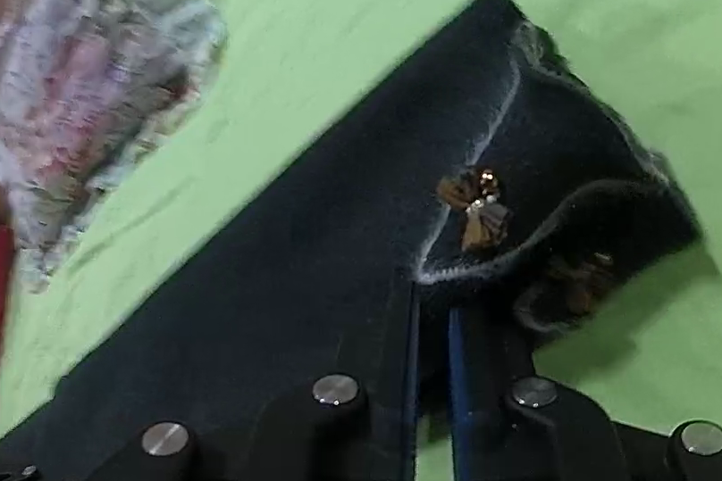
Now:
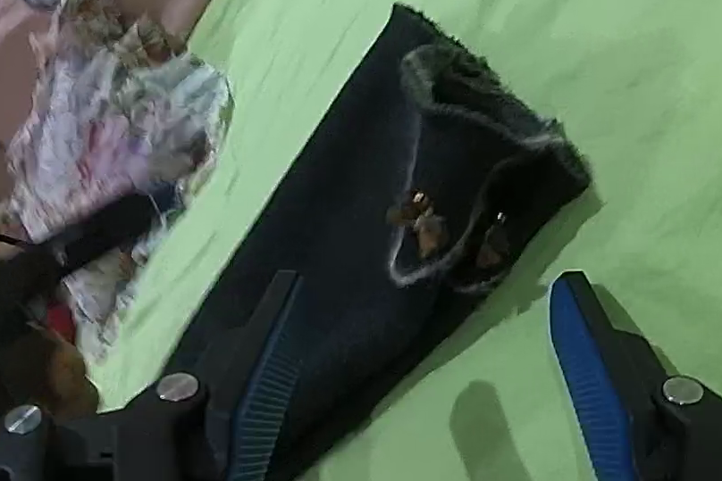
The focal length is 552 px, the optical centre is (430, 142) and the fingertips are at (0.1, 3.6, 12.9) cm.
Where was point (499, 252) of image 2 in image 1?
[591, 294]
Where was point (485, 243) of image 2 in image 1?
[579, 282]
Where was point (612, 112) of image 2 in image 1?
out of view
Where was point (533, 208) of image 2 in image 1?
[627, 248]
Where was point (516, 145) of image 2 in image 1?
[630, 158]
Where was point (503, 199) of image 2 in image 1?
[595, 234]
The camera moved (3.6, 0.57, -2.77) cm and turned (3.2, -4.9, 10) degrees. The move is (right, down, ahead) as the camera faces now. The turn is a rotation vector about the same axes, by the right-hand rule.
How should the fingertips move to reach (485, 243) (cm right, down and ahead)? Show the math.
Same point in image 1: (579, 282)
Lens distortion: small
Without the rotation = (579, 282) rotated by (-3.2, 4.9, -10) degrees = (660, 286)
Shift in x = 660 - 485 = 175 px
Pixels from centre = 660 - 430 = 230 px
Depth = (focal length * move right - pixels from centre * move ahead) / shift = (552 * 3.6 - 230 * (-2.77)) / 175 = (1987.2 - (-637.1)) / 175 = 2624.3 / 175 = 15.0 cm
Right of the camera = (x - centre x) * depth / focal length = (485 - 430) * 15.0 / 552 = 1.5 cm
Down from the camera = (y - centre y) * depth / focal length = (243 - 142) * 15.0 / 552 = 2.7 cm
From the fingertips = (right, down, depth) - fingertips = (1.5, 2.7, 15.0) - (0.1, 3.6, 12.9) = (1.4, -0.9, 2.1) cm
Is that point where the fingertips would close? no
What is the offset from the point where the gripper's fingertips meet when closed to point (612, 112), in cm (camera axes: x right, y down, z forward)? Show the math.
Same point in image 1: out of view, so can't triangulate
Depth ≈ 14.2 cm
Right of the camera ≈ 4.9 cm
Down from the camera ≈ -0.8 cm
From the fingertips = (right, down, depth) - fingertips = (4.9, -0.8, 14.2) - (0.1, 3.6, 12.9) = (4.8, -4.4, 1.3) cm
Is that point where the fingertips would close? no
